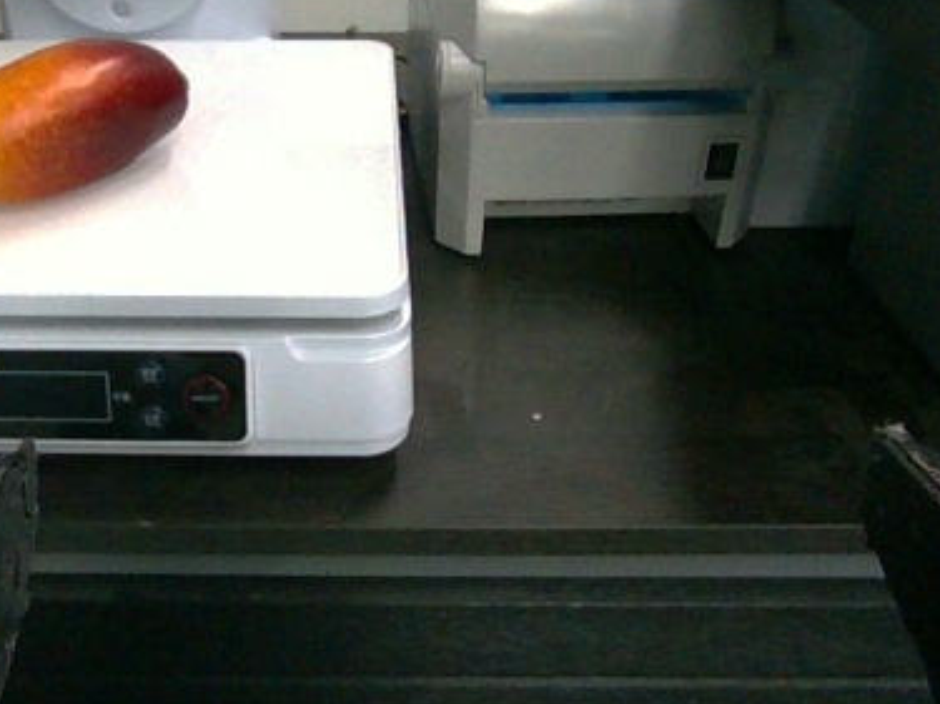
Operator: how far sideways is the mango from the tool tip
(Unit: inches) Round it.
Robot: 5 inches left
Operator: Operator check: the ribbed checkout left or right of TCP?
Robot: Right
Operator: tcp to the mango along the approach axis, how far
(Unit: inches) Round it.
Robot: 12 inches
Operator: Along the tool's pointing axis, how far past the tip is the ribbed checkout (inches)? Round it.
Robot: 8 inches
